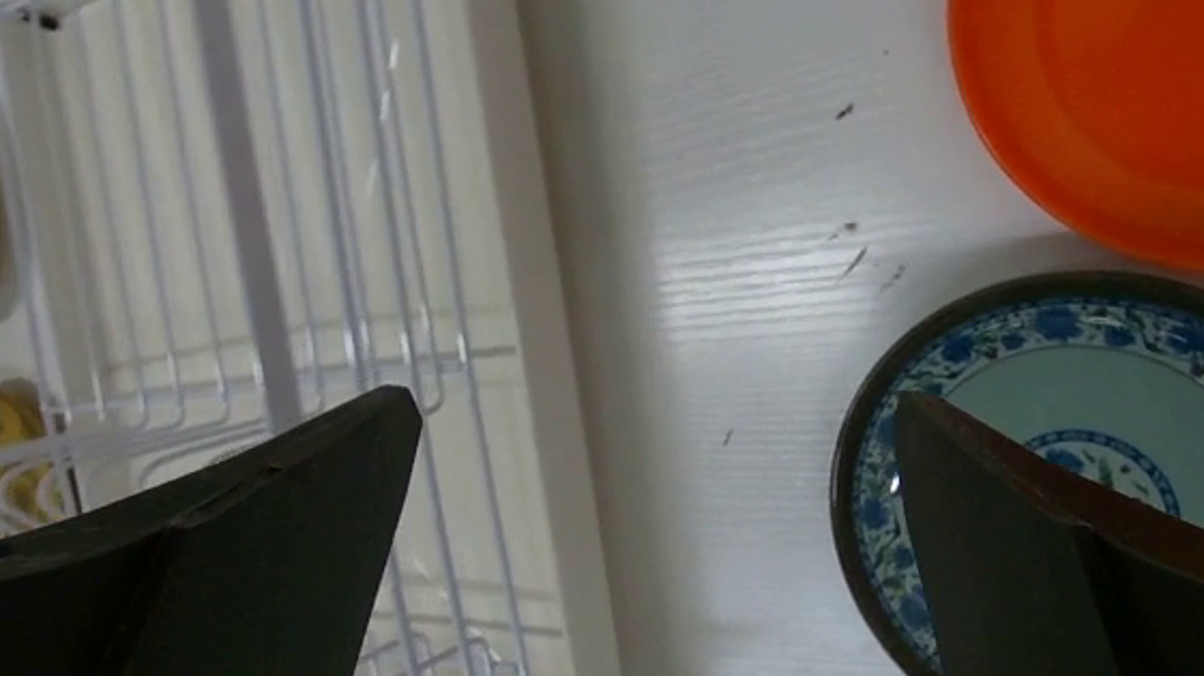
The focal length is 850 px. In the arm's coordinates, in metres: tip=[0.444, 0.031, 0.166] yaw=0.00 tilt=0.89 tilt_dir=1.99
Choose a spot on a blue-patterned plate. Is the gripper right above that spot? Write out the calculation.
Blue-patterned plate: pixel (1095, 438)
Going straight down, the gripper lands at: (871, 328)
Gap right in the image ≈ 0.069 m
Gap up in the image ≈ -0.029 m
Image right, in the arm's axes = (cos(yaw), sin(yaw)) = (cos(0.00), sin(0.00)) = (1.000, 0.000)
Image up, in the arm's axes = (-sin(yaw), cos(yaw)) = (0.000, 1.000)
Move = gap right × image right + gap up × image up = 0.069 × (1.000, 0.000) + (-0.029) × (0.000, 1.000) = (0.069, -0.029) m
Target = tip + move = (0.444, 0.031) + (0.069, -0.029) = (0.513, 0.002) m
Distance to move = √(0.069² + (-0.029)²) = 0.075 m
Lined up (within 0.02 m)? 0.075 ≥ 0.02, so no
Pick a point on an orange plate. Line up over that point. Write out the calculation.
Orange plate: pixel (1181, 33)
Going straight down, the gripper lands at: (871, 328)
Gap right in the image ≈ 0.086 m
Gap up in the image ≈ 0.086 m
Image right, in the arm's axes = (cos(yaw), sin(yaw)) = (cos(0.00), sin(0.00)) = (1.000, 0.000)
Image up, in the arm's axes = (-sin(yaw), cos(yaw)) = (0.000, 1.000)
Move = gap right × image right + gap up × image up = 0.086 × (1.000, 0.000) + 0.086 × (0.000, 1.000) = (0.086, 0.086) m
Target = tip + move = (0.444, 0.031) + (0.086, 0.086) = (0.530, 0.117) m
Distance to move = √(0.086² + 0.086²) = 0.122 m
Lined up to begin with (within 0.02 m)? 0.122 ≥ 0.02, so no
